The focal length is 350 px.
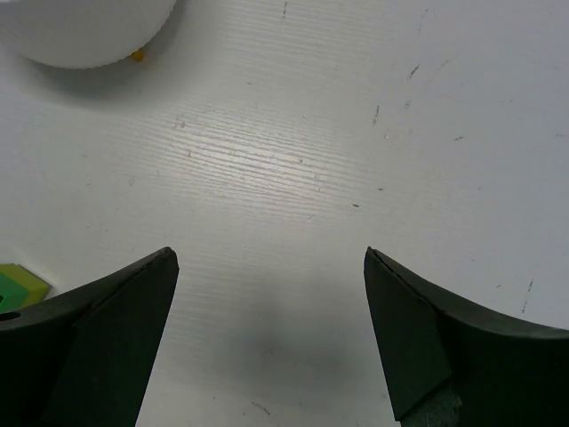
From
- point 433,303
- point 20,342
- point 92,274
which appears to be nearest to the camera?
point 20,342

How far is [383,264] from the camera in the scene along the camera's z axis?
0.410ft

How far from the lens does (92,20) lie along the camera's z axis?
18.8 centimetres

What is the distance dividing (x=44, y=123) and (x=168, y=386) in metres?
0.214

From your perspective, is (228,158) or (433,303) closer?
(433,303)

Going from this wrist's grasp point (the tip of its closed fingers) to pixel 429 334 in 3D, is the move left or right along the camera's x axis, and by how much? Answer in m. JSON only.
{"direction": "right", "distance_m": 0.042}

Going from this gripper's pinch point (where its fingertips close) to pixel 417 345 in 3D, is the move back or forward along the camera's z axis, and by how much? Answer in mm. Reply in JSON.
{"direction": "back", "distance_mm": 56}

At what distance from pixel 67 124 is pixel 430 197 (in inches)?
10.79

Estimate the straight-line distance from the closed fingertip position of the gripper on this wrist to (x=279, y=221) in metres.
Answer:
0.106

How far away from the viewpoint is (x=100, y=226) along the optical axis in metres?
0.253

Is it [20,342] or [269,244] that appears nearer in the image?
[20,342]

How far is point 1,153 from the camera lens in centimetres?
25.4

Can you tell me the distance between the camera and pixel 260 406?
250 mm

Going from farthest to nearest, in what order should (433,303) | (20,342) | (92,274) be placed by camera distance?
(92,274) > (433,303) > (20,342)

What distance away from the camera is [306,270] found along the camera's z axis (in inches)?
9.97

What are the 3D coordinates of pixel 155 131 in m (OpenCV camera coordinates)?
(-0.096, -0.064, 0.255)

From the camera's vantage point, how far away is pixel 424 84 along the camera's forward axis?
0.259m

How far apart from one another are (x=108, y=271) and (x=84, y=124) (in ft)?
0.360

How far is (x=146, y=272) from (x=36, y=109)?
218mm

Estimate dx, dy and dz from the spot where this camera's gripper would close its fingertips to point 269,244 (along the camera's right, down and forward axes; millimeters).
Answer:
(-5, 2, 104)

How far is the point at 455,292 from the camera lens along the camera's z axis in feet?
0.833

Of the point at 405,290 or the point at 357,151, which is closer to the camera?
the point at 405,290

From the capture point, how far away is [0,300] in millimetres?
218

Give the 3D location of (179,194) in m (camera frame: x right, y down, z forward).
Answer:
(-0.077, -0.018, 0.254)

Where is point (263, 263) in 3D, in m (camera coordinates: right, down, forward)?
(-0.015, 0.033, 0.253)

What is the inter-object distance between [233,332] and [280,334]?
3.4 centimetres

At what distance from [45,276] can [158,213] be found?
3.72 inches
